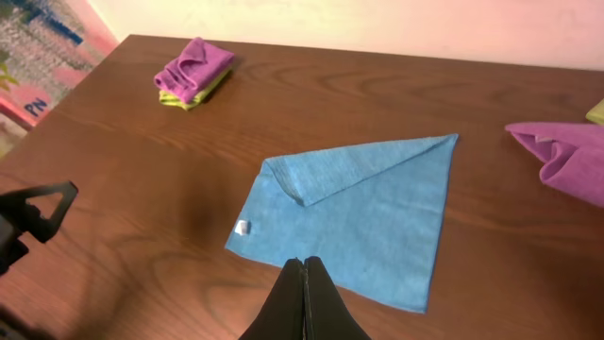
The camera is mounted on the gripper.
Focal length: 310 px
1. Is it pixel [389, 144] or pixel [407, 229] that's closer to the camera?
Options: pixel [389, 144] | pixel [407, 229]
pixel [407, 229]
2. distance from camera to pixel [331, 82]?
Options: 1024 mm | 645 mm | 1626 mm | 406 mm
645 mm
3. Which one is farther, camera-wise: pixel [414, 256] or pixel [337, 155]?
Options: pixel [414, 256] | pixel [337, 155]
pixel [337, 155]
4. Find the depth of pixel [118, 235].
Options: 550 mm | 946 mm
550 mm
5. distance from pixel [414, 256] to pixel [118, 235]?
Options: 187 mm | 307 mm | 114 mm | 503 mm
503 mm
6. How much distance separates the camera from pixel [250, 177]?
Options: 221 mm | 557 mm | 351 mm
557 mm
7. How distant is pixel [250, 177] from pixel [337, 155]?
Options: 161 mm | 109 mm
161 mm
